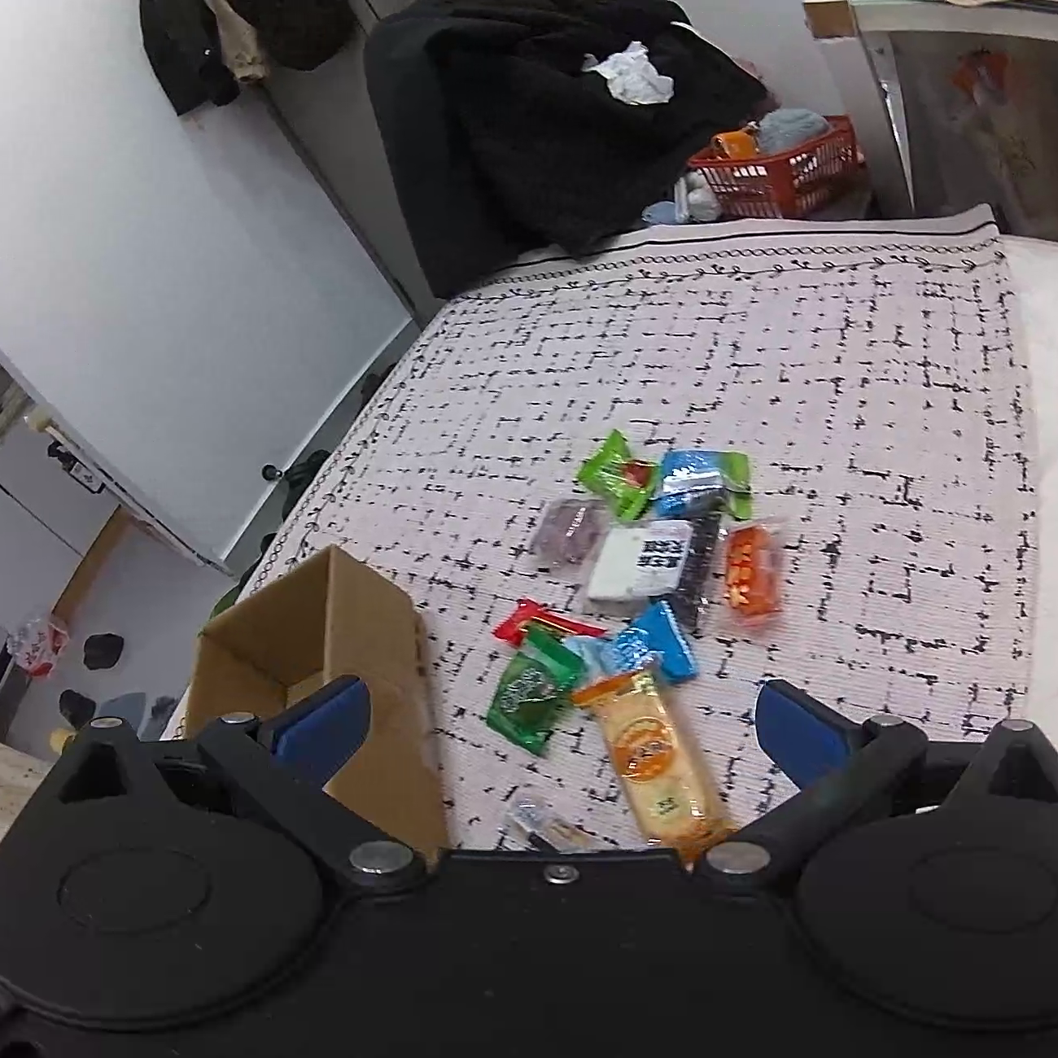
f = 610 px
**Question:** Counting pixel rows from the top of the image, which of the black coat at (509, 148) or the green snack packet at (536, 681) has the higher row index?
**Answer:** the green snack packet

**Question:** If objects were handed over in order from the top of the image to the bottom, which of the black coat or the green snack packet at (536, 681) would be handed over first?
**Answer:** the black coat

